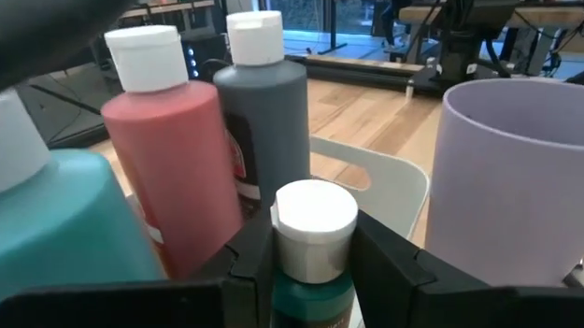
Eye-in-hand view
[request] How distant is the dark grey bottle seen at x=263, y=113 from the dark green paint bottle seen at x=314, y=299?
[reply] 10.6 centimetres.
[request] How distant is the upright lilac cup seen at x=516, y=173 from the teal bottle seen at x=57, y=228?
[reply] 14.4 centimetres.
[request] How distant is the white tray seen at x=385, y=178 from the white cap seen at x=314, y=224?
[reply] 12.8 centimetres.
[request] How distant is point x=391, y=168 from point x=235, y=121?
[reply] 10.4 centimetres.
